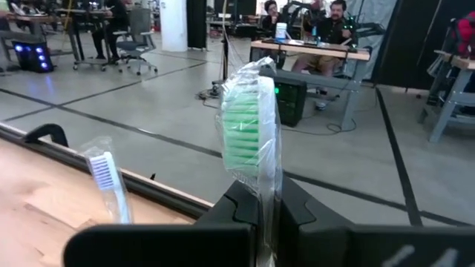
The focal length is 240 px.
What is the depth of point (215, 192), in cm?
172.7
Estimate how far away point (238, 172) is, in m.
0.08
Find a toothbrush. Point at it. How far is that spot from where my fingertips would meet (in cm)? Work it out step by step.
Where the fingertips would meet: pixel (260, 175), depth ~ 10.9 cm
Toothbrush: pixel (102, 165), depth ~ 18.6 cm
Ahead = object depth - fingertip depth = 18.6 - 10.9 = 7.7 cm
Right of the fingertips ~ -11.5 cm
Down from the fingertips ~ 0.6 cm
Distance = sqrt(ahead**2 + right**2 + down**2) = sqrt(7.7**2 + (-11.5)**2 + 0.6**2) = 13.9 cm
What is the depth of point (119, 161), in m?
1.99
